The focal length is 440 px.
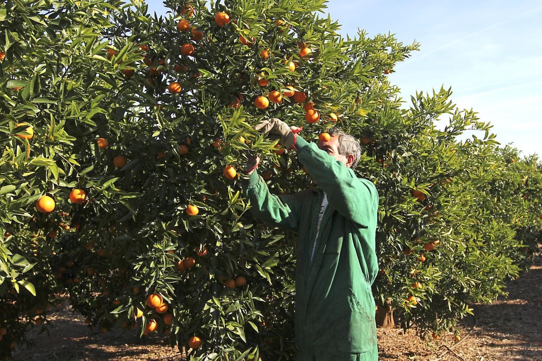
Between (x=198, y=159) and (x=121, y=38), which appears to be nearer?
(x=198, y=159)

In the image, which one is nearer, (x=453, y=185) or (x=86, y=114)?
(x=86, y=114)

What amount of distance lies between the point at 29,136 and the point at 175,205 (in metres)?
0.85

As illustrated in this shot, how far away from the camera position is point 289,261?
9.37 ft

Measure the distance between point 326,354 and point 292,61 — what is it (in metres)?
1.63

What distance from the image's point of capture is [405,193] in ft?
11.1

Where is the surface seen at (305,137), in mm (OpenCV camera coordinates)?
(226, -277, 2848)

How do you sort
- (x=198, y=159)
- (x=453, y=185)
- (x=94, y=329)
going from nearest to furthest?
1. (x=198, y=159)
2. (x=453, y=185)
3. (x=94, y=329)

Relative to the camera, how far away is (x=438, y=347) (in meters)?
6.42

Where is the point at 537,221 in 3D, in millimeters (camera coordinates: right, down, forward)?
(5723, 883, 9422)

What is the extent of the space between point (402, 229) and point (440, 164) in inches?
27.3

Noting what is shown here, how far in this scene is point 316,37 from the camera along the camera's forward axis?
260cm

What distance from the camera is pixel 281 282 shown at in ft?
9.31

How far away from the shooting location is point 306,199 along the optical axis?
2539 mm

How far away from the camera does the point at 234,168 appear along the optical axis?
2283mm

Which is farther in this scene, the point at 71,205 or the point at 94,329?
the point at 94,329

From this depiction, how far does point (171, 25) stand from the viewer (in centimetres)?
275

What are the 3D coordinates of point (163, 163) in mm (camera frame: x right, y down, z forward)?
(-601, -93, 2465)

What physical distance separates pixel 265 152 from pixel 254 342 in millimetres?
1159

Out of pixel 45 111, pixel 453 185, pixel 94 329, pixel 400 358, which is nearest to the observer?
pixel 45 111

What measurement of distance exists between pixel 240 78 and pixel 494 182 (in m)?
7.88

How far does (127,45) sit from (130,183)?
73 centimetres

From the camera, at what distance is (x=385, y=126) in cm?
343
